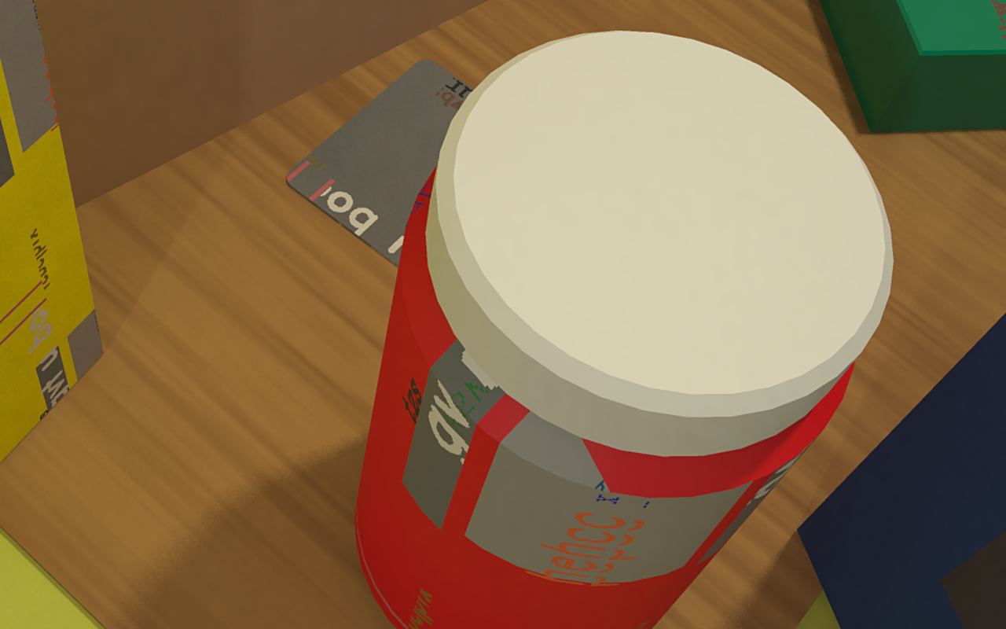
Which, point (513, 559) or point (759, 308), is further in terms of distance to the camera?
point (513, 559)

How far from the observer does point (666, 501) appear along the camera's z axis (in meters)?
0.167

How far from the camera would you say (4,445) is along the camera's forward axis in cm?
25.1

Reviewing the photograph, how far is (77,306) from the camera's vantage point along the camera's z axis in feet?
0.810

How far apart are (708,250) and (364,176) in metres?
0.156

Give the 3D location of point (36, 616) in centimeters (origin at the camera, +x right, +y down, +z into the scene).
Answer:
(-8.8, 5.7, 24.2)

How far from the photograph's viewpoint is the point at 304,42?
29.9 centimetres

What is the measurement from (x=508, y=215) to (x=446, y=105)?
166mm

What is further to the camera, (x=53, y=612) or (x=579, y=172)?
(x=53, y=612)

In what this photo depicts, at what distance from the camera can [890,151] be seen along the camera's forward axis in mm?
338

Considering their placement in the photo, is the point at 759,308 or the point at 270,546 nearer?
the point at 759,308

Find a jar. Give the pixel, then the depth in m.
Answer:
[610, 332], 0.153 m

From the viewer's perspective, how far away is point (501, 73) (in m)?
0.172

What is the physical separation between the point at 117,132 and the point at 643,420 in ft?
0.551

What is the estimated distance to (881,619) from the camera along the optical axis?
0.250 metres

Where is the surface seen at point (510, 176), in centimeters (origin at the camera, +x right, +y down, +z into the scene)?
(0.1, -1.7, 16.3)

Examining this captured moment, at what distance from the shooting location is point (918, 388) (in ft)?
0.987

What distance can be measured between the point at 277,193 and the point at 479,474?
0.465 feet
